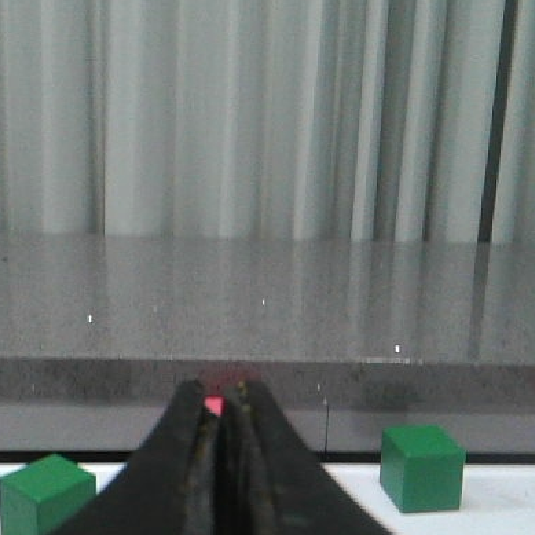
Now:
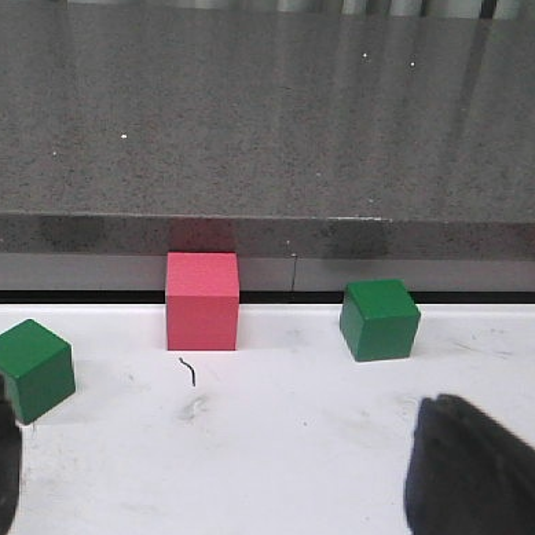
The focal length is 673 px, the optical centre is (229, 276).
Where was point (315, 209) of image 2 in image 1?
[344, 355]
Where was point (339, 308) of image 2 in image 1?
[375, 467]
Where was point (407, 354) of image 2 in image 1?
[457, 506]
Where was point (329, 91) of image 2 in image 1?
[347, 283]
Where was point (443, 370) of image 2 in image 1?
[499, 522]
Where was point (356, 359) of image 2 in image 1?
[403, 512]
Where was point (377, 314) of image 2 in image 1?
[419, 451]
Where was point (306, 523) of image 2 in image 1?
out of view
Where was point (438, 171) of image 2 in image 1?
[461, 331]
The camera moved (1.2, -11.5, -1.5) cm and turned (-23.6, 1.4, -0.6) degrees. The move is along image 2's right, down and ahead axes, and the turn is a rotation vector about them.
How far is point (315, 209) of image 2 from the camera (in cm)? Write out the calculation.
Match in image 1: (344, 355)
Lens distortion: small
Without the rotation = (344, 355) rotated by (23.6, -1.4, 0.6) degrees = (332, 73)
Disparity in y = 73 - 209 = -136 px
Pixels from centre = 73 - 276 = -203 px
Depth = (focal length * move down - pixels from centre * move ahead) / disparity = (673 * (-11.5) - (-203) * (-1.5)) / (-136) = (-7739.5 - 304.5) / (-136) = -8044 / (-136) = 59.1 cm
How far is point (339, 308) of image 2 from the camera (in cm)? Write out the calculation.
Match in image 1: (375, 467)
Lens distortion: small
Without the rotation = (375, 467) rotated by (23.6, -1.4, 0.6) degrees = (353, 185)
Disparity in y = 185 - 308 = -123 px
Pixels from centre = 185 - 276 = -91 px
Depth = (focal length * move down - pixels from centre * move ahead) / disparity = (673 * (-11.5) - (-91) * (-1.5)) / (-123) = (-7739.5 - 136.5) / (-123) = -7876 / (-123) = 64.0 cm
